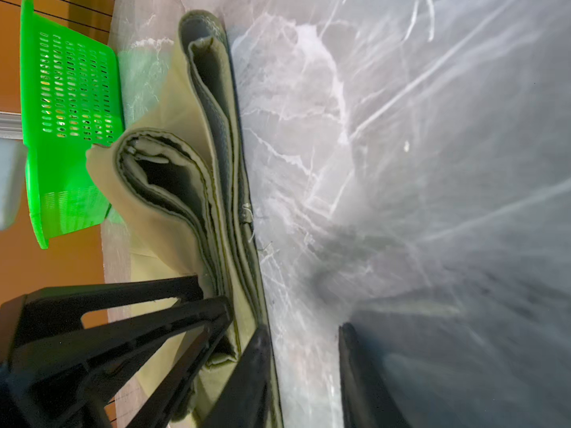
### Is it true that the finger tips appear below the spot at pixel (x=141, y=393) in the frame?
No.

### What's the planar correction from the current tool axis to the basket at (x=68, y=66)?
Left 29.9 centimetres, then up 6.1 centimetres.

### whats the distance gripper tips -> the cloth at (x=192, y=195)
10.8 centimetres.

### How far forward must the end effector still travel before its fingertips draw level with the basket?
31.3 centimetres.

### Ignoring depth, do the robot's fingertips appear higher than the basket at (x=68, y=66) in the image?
No.

